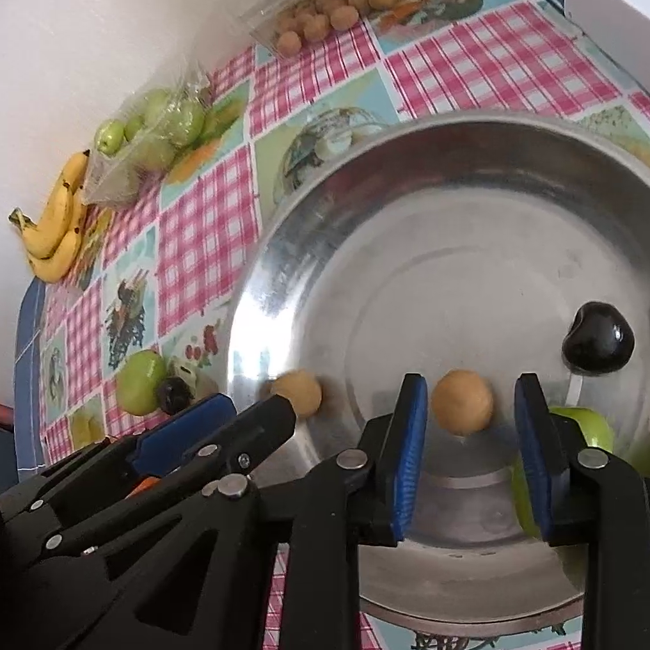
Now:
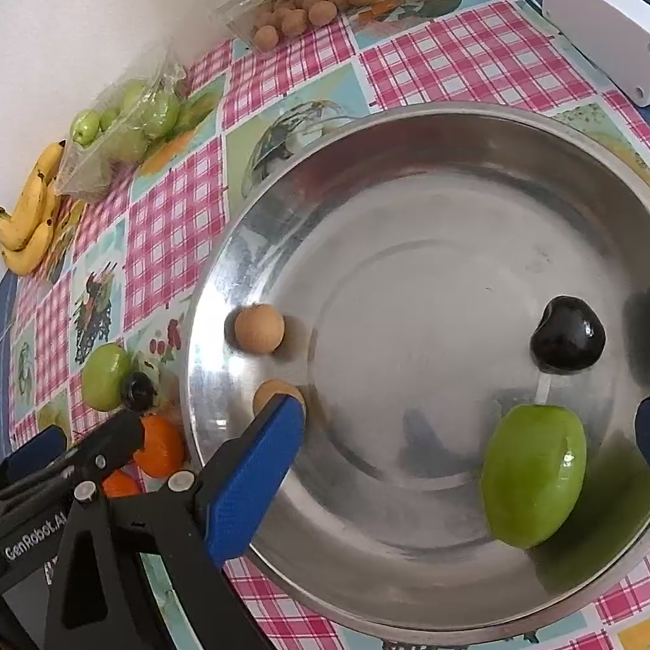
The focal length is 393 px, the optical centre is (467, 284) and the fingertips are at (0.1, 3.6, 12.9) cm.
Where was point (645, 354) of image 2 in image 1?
out of view
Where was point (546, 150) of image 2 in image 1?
[574, 156]
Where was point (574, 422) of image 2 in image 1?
[603, 423]
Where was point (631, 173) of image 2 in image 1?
out of view
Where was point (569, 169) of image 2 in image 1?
[596, 175]
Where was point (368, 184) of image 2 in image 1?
[401, 192]
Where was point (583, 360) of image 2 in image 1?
[613, 363]
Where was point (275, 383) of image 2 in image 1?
[313, 389]
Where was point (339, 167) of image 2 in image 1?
[372, 175]
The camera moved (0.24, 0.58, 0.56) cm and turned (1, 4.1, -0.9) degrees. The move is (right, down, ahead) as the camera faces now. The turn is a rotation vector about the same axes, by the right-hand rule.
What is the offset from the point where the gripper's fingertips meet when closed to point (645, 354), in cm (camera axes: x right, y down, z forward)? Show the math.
Same point in image 1: out of view, so can't triangulate
Depth ≈ 14.7 cm
Right of the camera ≈ 7.3 cm
Down from the camera ≈ 2.8 cm
Offset = (right, down, depth) - fingertips = (7.3, 2.8, 14.7) - (0.1, 3.6, 12.9) = (7.2, -0.8, 1.8) cm
Is that point where the fingertips would close? no
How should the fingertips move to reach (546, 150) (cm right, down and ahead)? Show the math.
Same point in image 1: (574, 156)
Lens distortion: small
With the camera's turn undone = (574, 156) rotated by (-1, -4.1, 0.9) degrees = (546, 167)
Parallax in y = 167 - 150 = 17 px
Pixels from centre = 167 - 284 = -117 px
Depth = (focal length × move down - pixels from centre × move ahead) / parallax = (393 × 0.58 - (-117) × 0.56) / 17 = (227.94 - (-65.52)) / 17 = 293.46 / 17 = 17.3 cm
Right of the camera ≈ 3.7 cm
Down from the camera ≈ -6.2 cm
Offset = (right, down, depth) - fingertips = (3.7, -6.2, 17.3) - (0.1, 3.6, 12.9) = (3.6, -9.8, 4.4) cm
Is that point where the fingertips would close? no
